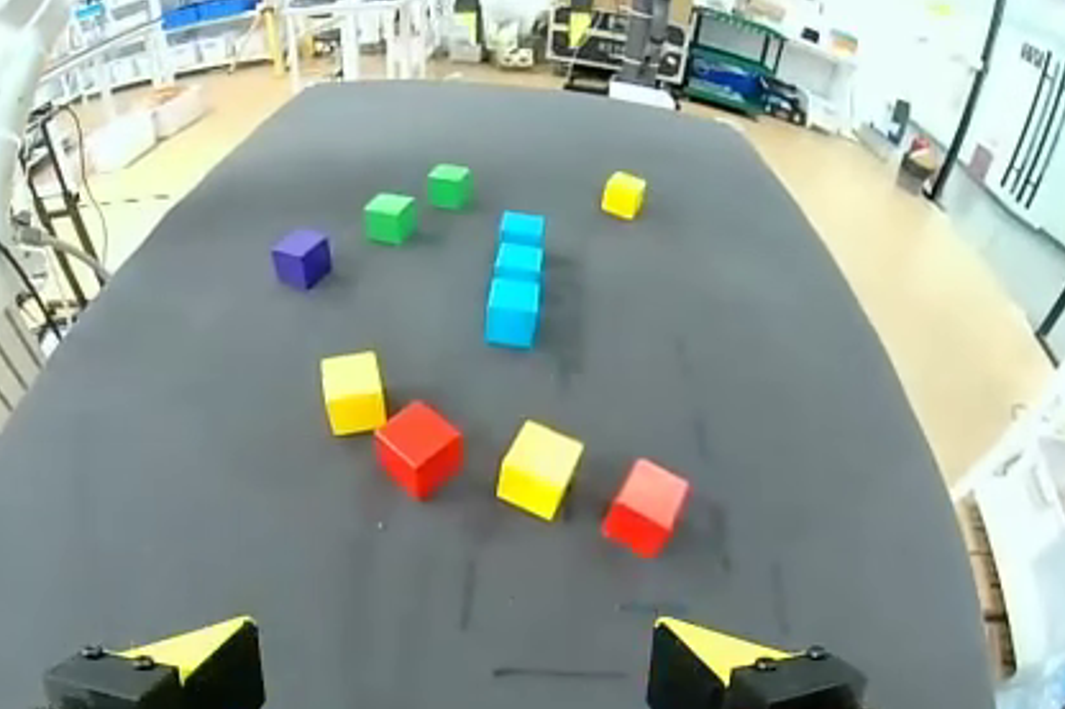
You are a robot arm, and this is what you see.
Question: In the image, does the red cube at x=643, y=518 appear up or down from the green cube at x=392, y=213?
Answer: down

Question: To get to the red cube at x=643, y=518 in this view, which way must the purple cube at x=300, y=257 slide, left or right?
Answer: right

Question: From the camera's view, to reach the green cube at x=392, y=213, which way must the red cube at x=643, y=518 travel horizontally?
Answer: left

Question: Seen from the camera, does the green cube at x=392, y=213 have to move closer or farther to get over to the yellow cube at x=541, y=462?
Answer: closer

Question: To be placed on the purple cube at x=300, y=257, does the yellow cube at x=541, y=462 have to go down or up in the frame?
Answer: up

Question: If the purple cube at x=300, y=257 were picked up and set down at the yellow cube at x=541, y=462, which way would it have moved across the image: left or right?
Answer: right

